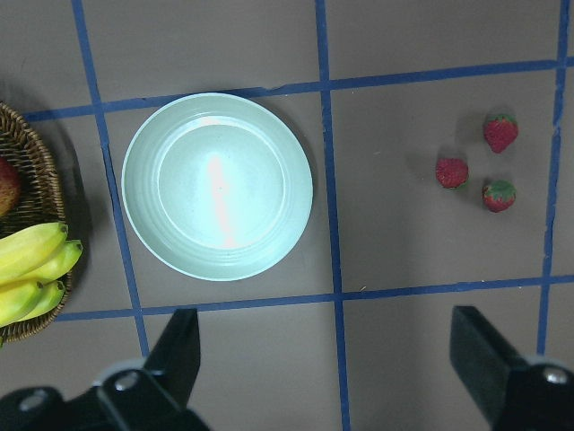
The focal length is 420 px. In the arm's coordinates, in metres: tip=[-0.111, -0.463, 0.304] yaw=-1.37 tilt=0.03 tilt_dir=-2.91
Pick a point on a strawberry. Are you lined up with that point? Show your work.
Strawberry: at (500, 127)
Going straight down, the gripper lands at: (311, 187)
Error right in the picture: about 0.186 m
Error up in the picture: about 0.059 m
Picture right, in the arm's axes = (cos(yaw), sin(yaw)) = (cos(-1.37), sin(-1.37)) = (0.199, -0.980)
Picture up, in the arm's axes = (-sin(yaw), cos(yaw)) = (0.980, 0.199)
Move = error right * picture right + error up * picture up = 0.186 * (0.199, -0.980) + 0.059 * (0.980, 0.199) = (0.095, -0.171) m
Goal = tip + move = (-0.111, -0.463) + (0.095, -0.171) = (-0.016, -0.634) m
Length of the move = sqrt(0.095^2 + (-0.171)^2) = 0.196 m
Lined up (within 0.02 m)? 0.196 >= 0.02, so no
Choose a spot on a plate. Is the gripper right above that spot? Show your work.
Plate: at (218, 184)
Going straight down, the gripper lands at: (311, 187)
Error right in the picture: about -0.099 m
Error up in the picture: about 0.003 m
Picture right, in the arm's axes = (cos(yaw), sin(yaw)) = (cos(-1.37), sin(-1.37)) = (0.199, -0.980)
Picture up, in the arm's axes = (-sin(yaw), cos(yaw)) = (0.980, 0.199)
Move = error right * picture right + error up * picture up = -0.099 * (0.199, -0.980) + 0.003 * (0.980, 0.199) = (-0.017, 0.098) m
Goal = tip + move = (-0.111, -0.463) + (-0.017, 0.098) = (-0.128, -0.365) m
Length of the move = sqrt((-0.017)^2 + 0.098^2) = 0.099 m
Lined up (within 0.02 m)? 0.099 >= 0.02, so no
